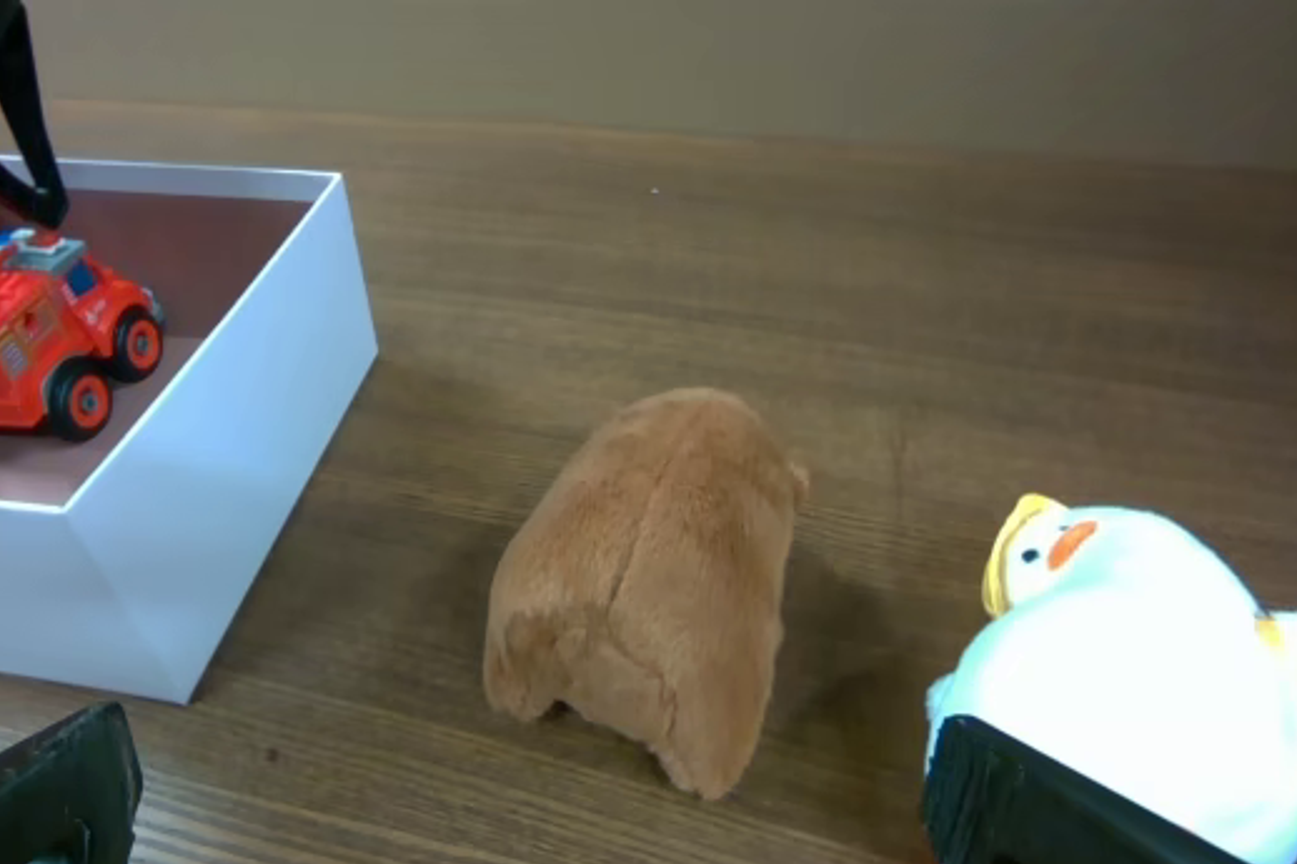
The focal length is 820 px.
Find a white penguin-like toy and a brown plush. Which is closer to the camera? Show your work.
White penguin-like toy: at (1168, 687), depth: about 16.9 cm
Brown plush: at (634, 624), depth: about 19.6 cm
Comparison: 16.9 < 19.6
Closer to the camera: white penguin-like toy
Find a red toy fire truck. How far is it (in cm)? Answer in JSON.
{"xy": [33, 324], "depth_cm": 31.9}
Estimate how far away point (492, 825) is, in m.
0.228
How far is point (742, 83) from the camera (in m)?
0.553
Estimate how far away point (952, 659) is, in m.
0.262
